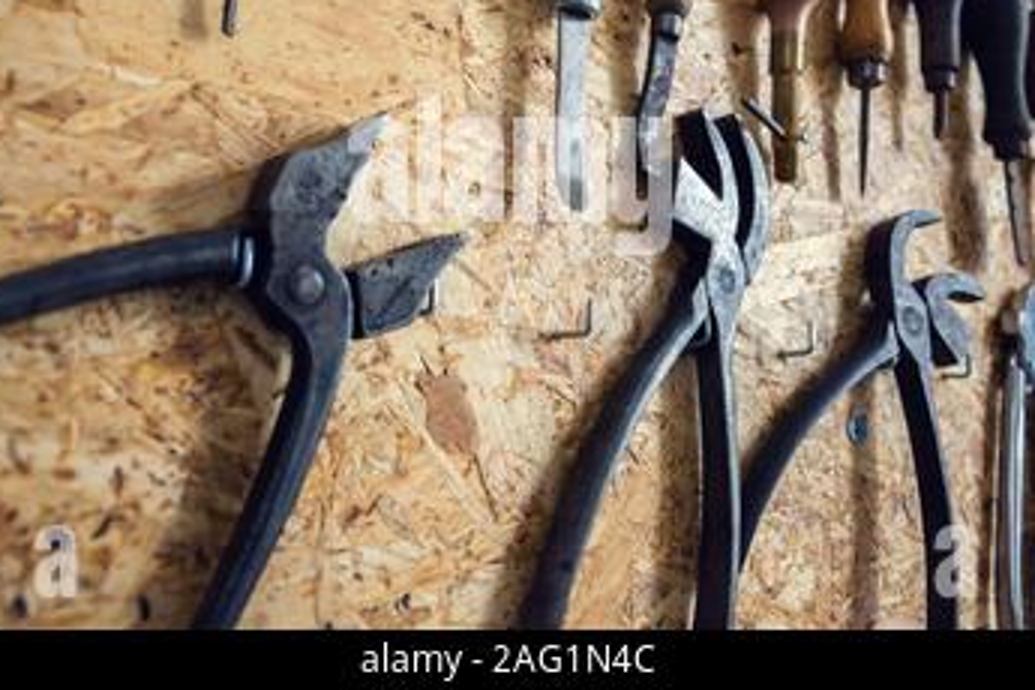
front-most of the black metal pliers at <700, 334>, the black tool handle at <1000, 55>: The black metal pliers
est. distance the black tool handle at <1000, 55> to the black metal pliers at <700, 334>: 10.8in
